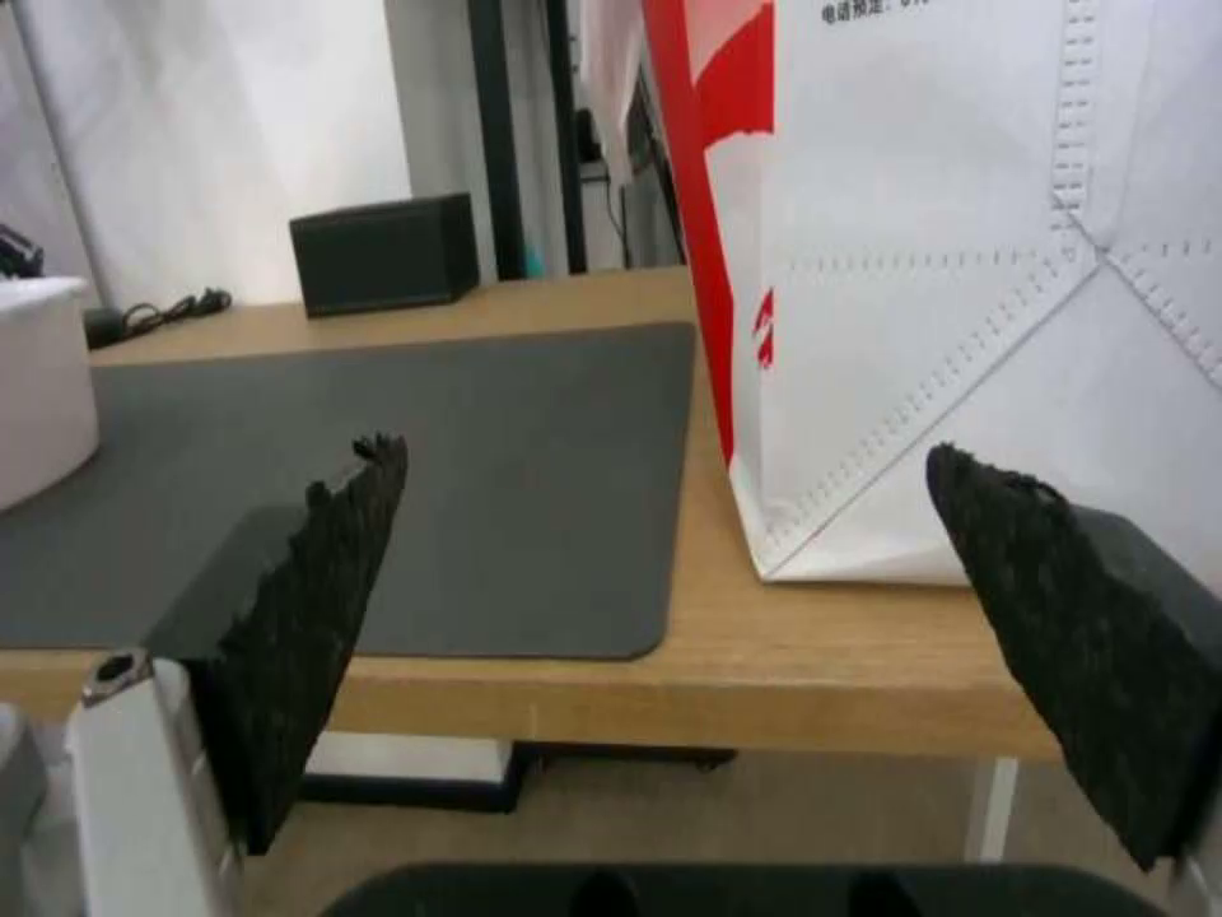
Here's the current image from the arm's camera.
What would a ruler say the black tissue box at pixel [405, 252] is, lengthwise?
1. 68 mm 2. 227 mm 3. 124 mm
2.

What's the distance from my viewpoint to the bag at pixel [952, 201]?
1. 375 mm 2. 109 mm 3. 694 mm 4. 202 mm
4.

Based on this photo, what's the distance between the bag at pixel [952, 201] and the black tissue box at pixel [405, 252]?
1. 2839 mm 2. 346 mm 3. 699 mm 4. 1408 mm
3.

What's the depth to the black tissue box at pixel [405, 252]?
1. 486 mm 2. 778 mm
2.

